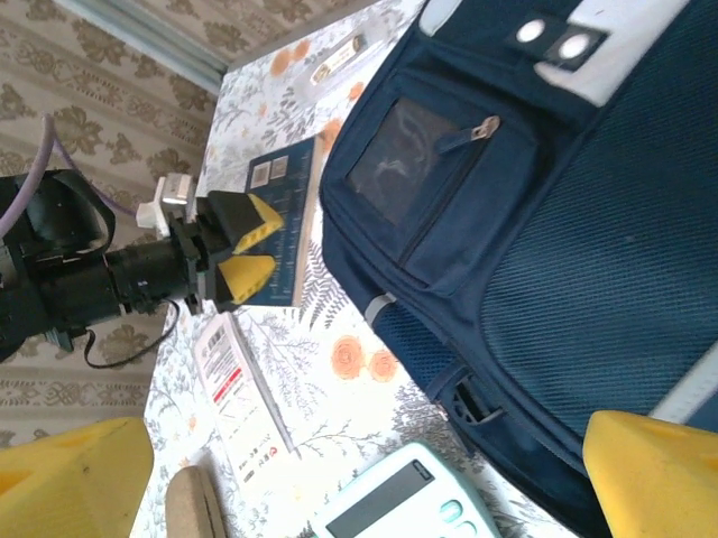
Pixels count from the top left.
claw alignment to the book at (255, 436) = left: 10.8 centimetres / down: 27.1 centimetres
nearest fingertip candidate the light blue calculator at (412, 495) vs the backpack at (519, 187) = the backpack
axial distance tip to the book at (255, 436) = 26.2 centimetres
